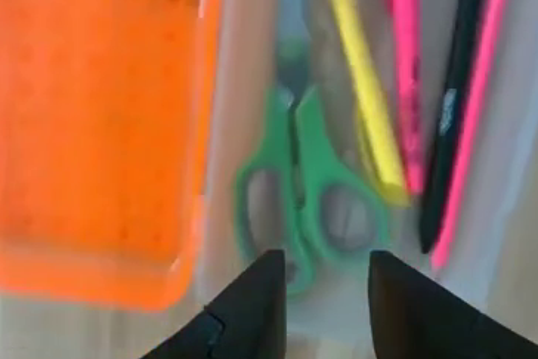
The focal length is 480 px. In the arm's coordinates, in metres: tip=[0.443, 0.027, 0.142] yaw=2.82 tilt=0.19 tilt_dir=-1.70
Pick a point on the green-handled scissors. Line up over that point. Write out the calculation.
Green-handled scissors: pixel (294, 157)
Going straight down, the gripper lands at: (322, 193)
Offset right in the image ~ -0.013 m
Offset up in the image ~ 0.018 m
Image right, in the arm's axes = (cos(yaw), sin(yaw)) = (cos(2.82), sin(2.82)) = (-0.949, 0.316)
Image up, in the arm's axes = (-sin(yaw), cos(yaw)) = (-0.316, -0.949)
Move = offset right * image right + offset up * image up = -0.013 * (-0.949, 0.316) + 0.018 * (-0.316, -0.949) = (0.007, -0.021) m
New position = tip + move = (0.443, 0.027) + (0.007, -0.021) = (0.450, 0.006) m
Distance to move = sqrt(0.007**2 + (-0.021)**2) = 0.022 m
Lined up before the move (within 0.02 m)? 0.022 >= 0.02, so no
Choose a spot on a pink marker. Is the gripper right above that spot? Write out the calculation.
Pink marker: pixel (482, 62)
Going straight down, the gripper lands at: (322, 193)
Offset right in the image ~ 0.073 m
Offset up in the image ~ 0.060 m
Image right, in the arm's axes = (cos(yaw), sin(yaw)) = (cos(2.82), sin(2.82)) = (-0.949, 0.316)
Image up, in the arm's axes = (-sin(yaw), cos(yaw)) = (-0.316, -0.949)
Move = offset right * image right + offset up * image up = 0.073 * (-0.949, 0.316) + 0.060 * (-0.316, -0.949) = (-0.088, -0.034) m
New position = tip + move = (0.443, 0.027) + (-0.088, -0.034) = (0.355, -0.007) m
Distance to move = sqrt((-0.088)**2 + (-0.034)**2) = 0.094 m
Lined up (within 0.02 m)? 0.094 >= 0.02, so no
